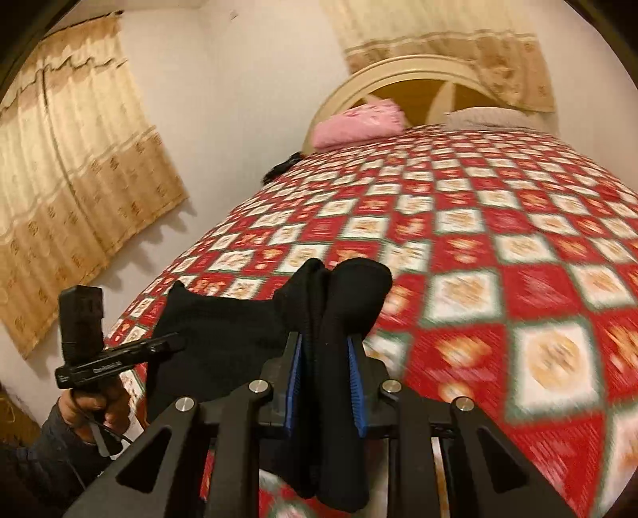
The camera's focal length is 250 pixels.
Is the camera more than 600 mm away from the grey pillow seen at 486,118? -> yes
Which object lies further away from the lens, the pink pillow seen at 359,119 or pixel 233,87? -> pixel 233,87
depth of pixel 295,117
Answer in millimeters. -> ~1711 mm
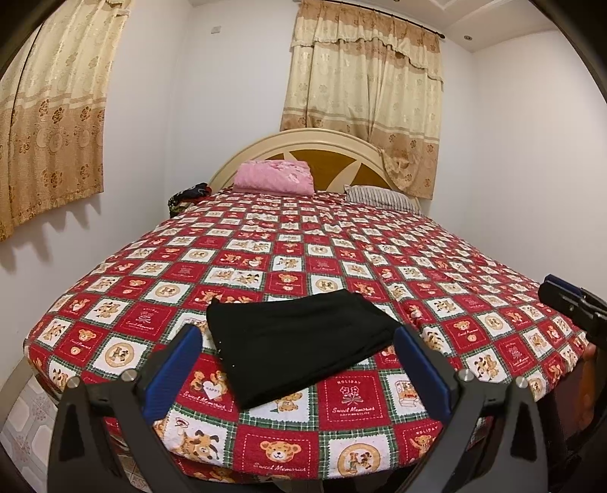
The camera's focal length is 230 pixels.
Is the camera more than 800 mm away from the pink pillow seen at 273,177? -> yes
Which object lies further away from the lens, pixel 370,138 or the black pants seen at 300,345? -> pixel 370,138
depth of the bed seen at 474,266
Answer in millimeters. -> ~740 mm
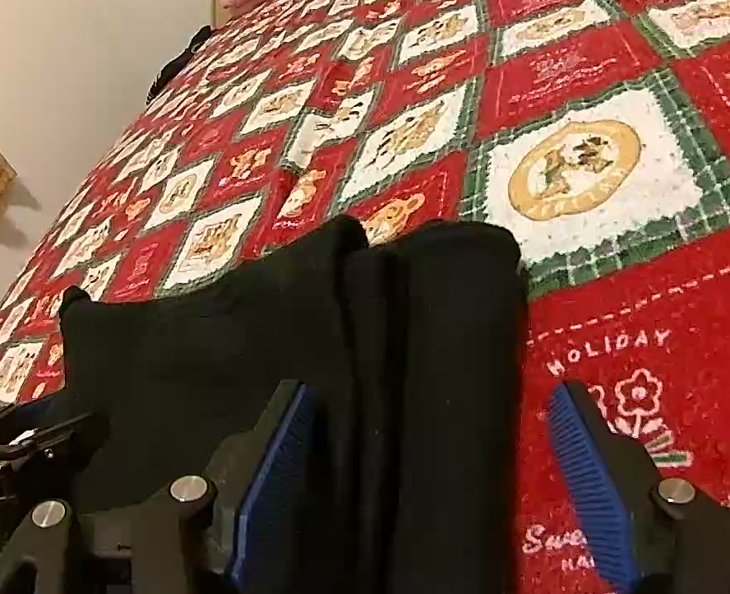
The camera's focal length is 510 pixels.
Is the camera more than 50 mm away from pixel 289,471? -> yes
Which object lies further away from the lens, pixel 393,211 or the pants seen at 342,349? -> pixel 393,211
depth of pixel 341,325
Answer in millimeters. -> ~147 mm
